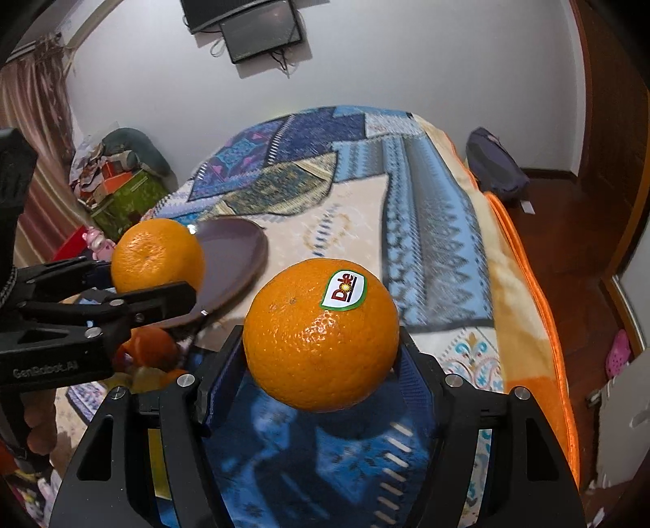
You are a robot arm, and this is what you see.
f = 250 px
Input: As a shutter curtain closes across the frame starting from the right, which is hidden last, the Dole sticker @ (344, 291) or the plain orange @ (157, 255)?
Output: the plain orange
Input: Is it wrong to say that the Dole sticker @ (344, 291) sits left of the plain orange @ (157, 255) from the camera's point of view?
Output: yes
